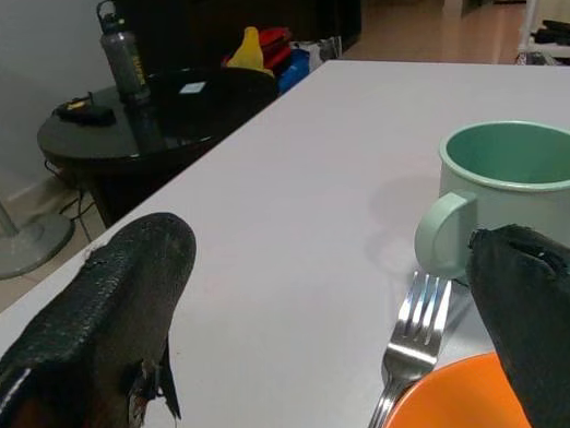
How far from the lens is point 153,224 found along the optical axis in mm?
87

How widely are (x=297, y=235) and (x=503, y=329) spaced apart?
28.0 cm

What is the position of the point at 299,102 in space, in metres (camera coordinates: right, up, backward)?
(0.020, 0.151, -0.602)

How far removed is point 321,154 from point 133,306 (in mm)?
411

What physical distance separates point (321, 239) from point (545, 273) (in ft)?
0.917

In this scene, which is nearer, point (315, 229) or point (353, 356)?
point (353, 356)

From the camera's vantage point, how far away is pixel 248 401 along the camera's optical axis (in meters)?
0.247

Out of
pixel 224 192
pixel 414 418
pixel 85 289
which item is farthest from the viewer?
pixel 224 192

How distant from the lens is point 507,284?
0.084 metres

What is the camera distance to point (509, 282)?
0.273 feet

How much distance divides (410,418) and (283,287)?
13.2 cm

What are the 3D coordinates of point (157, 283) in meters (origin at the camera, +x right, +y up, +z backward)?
(-0.022, -0.012, -0.080)

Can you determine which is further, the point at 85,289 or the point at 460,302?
the point at 460,302

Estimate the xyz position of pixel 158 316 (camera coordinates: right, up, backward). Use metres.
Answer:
(-0.022, -0.018, -0.080)

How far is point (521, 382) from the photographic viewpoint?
79 millimetres

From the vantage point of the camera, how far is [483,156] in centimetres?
30.2

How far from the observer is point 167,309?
8.6 cm

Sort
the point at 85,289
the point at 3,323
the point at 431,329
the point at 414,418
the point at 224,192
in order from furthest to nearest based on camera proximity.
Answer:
1. the point at 224,192
2. the point at 3,323
3. the point at 431,329
4. the point at 414,418
5. the point at 85,289

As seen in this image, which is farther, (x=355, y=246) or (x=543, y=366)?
(x=355, y=246)

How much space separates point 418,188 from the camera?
396 mm

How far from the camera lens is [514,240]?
3.30 inches

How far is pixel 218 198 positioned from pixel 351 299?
0.183 meters

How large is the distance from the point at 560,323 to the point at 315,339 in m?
0.214
